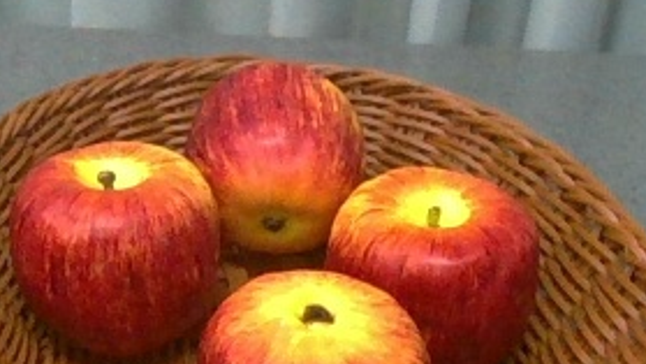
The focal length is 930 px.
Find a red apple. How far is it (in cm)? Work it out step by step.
Location: (441, 237)
Edges: (371, 178), (520, 337)
Apparent size = sqrt((520 - 371)**2 + (337 - 178)**2) = 218 px
True size ~ 6.9 cm
Depth = focal length * true size / apparent size = 930 * 6.9 / 218 = 29.4 cm
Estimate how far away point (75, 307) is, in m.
0.294
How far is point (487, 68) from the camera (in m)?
0.611
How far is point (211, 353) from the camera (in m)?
0.251
